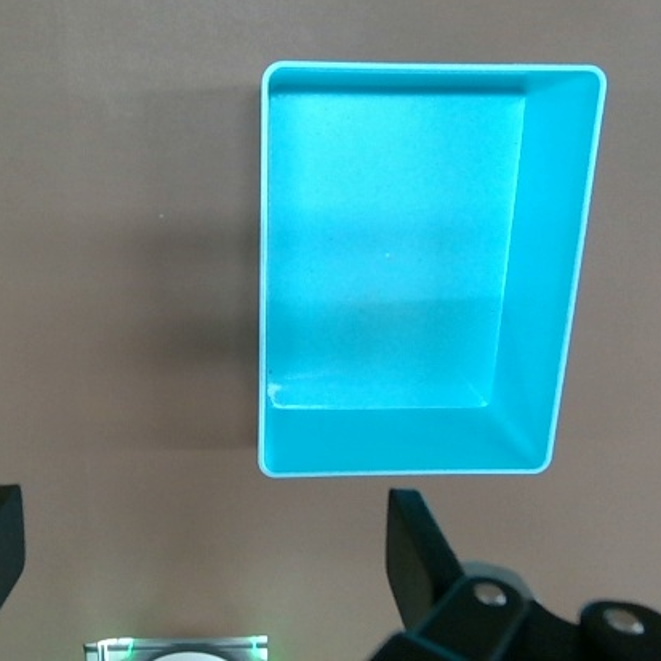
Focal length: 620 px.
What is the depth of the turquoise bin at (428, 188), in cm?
50.1
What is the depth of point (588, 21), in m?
0.512
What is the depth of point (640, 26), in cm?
51.5
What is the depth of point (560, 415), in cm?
60.5
